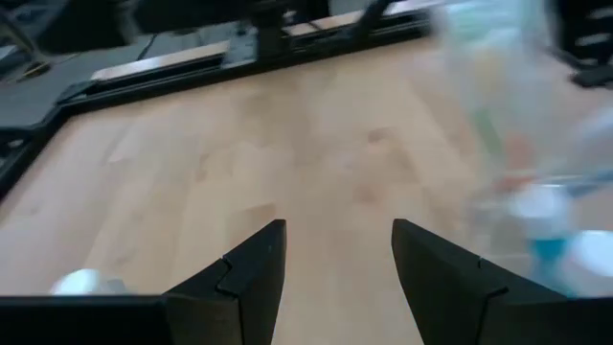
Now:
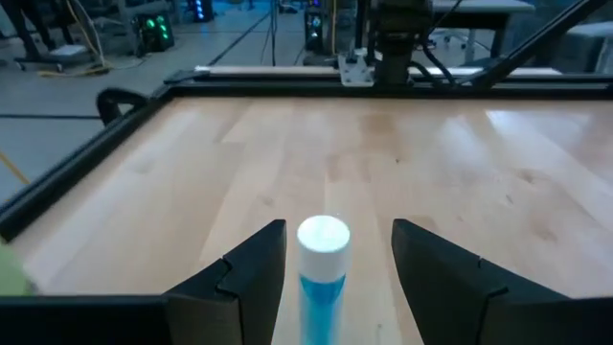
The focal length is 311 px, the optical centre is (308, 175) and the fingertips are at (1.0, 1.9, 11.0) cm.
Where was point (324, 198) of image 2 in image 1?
[187, 203]
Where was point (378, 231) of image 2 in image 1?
[226, 228]
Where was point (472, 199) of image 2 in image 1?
[317, 174]
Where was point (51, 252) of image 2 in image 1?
out of view
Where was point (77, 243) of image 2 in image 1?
out of view
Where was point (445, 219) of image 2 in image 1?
[287, 203]
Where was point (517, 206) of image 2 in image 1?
[354, 172]
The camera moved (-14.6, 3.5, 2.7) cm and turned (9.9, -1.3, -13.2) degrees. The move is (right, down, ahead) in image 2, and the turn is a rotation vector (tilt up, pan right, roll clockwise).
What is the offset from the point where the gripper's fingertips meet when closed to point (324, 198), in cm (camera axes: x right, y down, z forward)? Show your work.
Same point in image 1: (187, 203)
Lens distortion: small
Without the rotation = (187, 203) rotated by (-9.9, 1.3, 13.2) degrees = (183, 229)
Disparity in x = 183 − 324 = -141 px
Pixels from centre = 183 − 308 = -125 px
Depth = (focal length × move right − pixels from centre × move ahead) ÷ disparity = (311 × (-14.6) − (-125) × 2.7) ÷ (-141) = (-4540.6 − (-337.5)) ÷ (-141) = -4203.1 ÷ (-141) = 29.8 cm
Right of the camera = (x − centre x) × depth ÷ focal length = (324 − 308) × 29.8 ÷ 311 = 1.5 cm
Down from the camera = (y − centre y) × depth ÷ focal length = (198 − 175) × 29.8 ÷ 311 = 2.2 cm
Offset = (right, down, depth) − fingertips = (1.5, 2.2, 29.8) − (1.0, 1.9, 11.0) = (0.5, 0.3, 18.8) cm
Between the fingers? no
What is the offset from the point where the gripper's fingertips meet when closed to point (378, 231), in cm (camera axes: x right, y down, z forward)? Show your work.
Same point in image 1: (226, 228)
Lens distortion: small
Without the rotation = (226, 228) rotated by (-9.9, 1.3, 13.2) degrees = (214, 264)
Disparity in x = 214 − 378 = -164 px
Pixels from centre = 214 − 308 = -94 px
Depth = (focal length × move right − pixels from centre × move ahead) ÷ disparity = (311 × (-14.6) − (-94) × 2.7) ÷ (-164) = (-4540.6 − (-253.8)) ÷ (-164) = -4286.8 ÷ (-164) = 26.1 cm
Right of the camera = (x − centre x) × depth ÷ focal length = (378 − 308) × 26.1 ÷ 311 = 5.9 cm
Down from the camera = (y − centre y) × depth ÷ focal length = (231 − 175) × 26.1 ÷ 311 = 4.7 cm
Offset = (right, down, depth) − fingertips = (5.9, 4.7, 26.1) − (1.0, 1.9, 11.0) = (4.9, 2.8, 15.1) cm
Between the fingers? no
